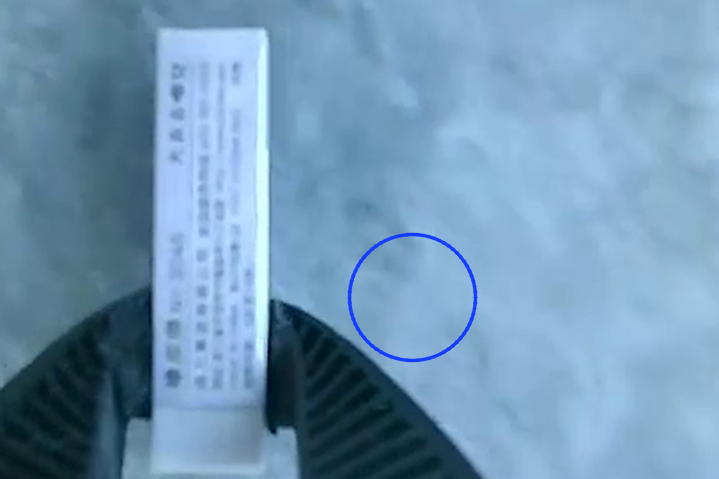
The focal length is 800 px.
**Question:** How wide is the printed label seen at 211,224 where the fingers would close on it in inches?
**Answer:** 0.6 in

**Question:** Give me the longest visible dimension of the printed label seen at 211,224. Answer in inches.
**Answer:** 2.5 in

